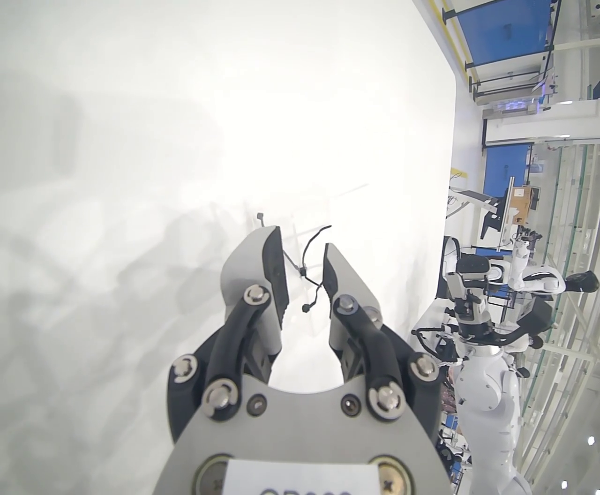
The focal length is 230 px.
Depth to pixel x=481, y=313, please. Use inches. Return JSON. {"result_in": 15.5}
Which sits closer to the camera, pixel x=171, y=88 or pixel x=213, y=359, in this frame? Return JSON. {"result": "pixel x=213, y=359"}
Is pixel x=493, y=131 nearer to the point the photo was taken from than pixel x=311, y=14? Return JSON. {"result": false}
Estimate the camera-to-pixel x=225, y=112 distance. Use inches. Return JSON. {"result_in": 5.2}
